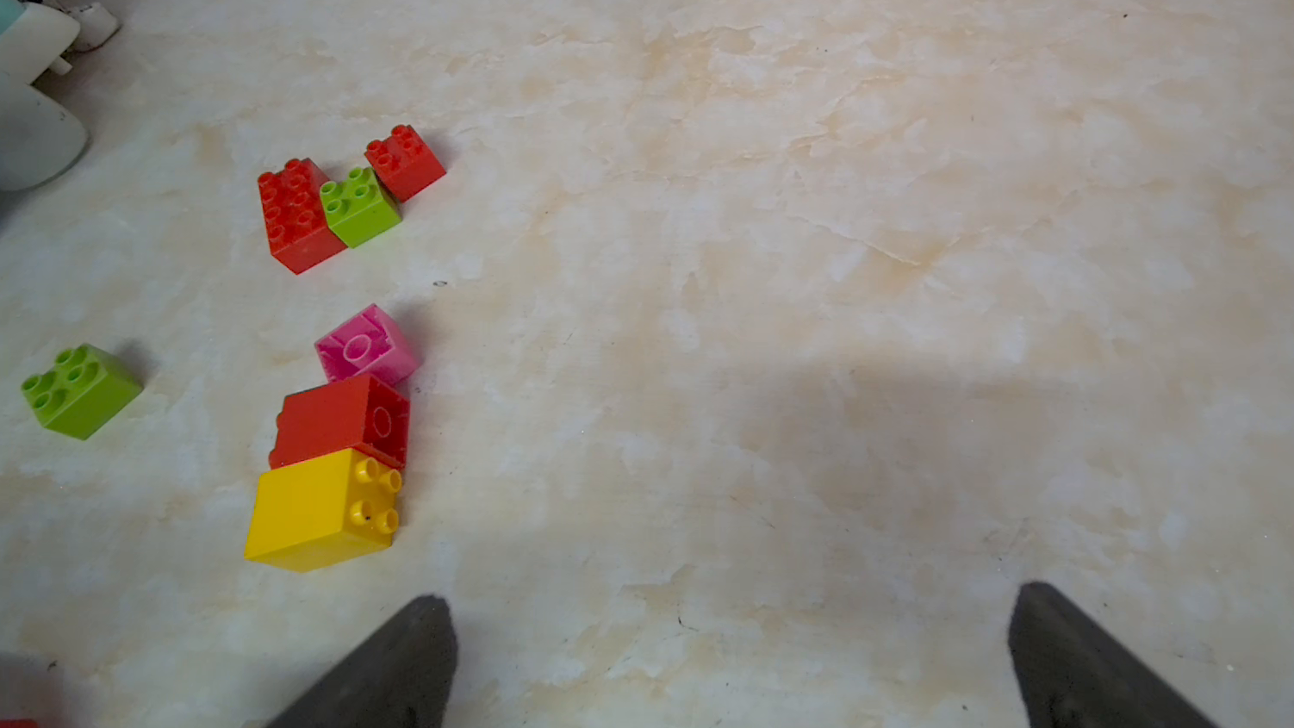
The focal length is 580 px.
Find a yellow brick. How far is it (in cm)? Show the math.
Location: (326, 517)
Endpoints: (306, 460), (335, 562)
Size in the image = √((335 − 306)² + (562 − 460)²) = 106 px
Actual size ≈ 4.1 cm
Distance from the camera = focal length × actual size ÷ size in the image = 580 × 4.1 ÷ 106 = 22.4 cm
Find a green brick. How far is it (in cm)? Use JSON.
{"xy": [84, 388], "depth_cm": 28.6}
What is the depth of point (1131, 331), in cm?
26.0
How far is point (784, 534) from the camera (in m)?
0.233
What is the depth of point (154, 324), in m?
0.327
